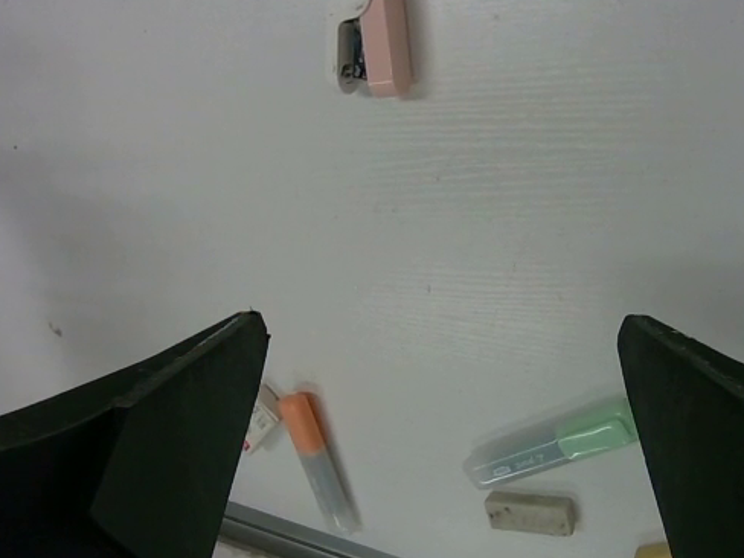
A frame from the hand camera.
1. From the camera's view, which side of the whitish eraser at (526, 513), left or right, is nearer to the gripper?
left
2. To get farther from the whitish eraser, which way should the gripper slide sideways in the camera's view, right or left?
left
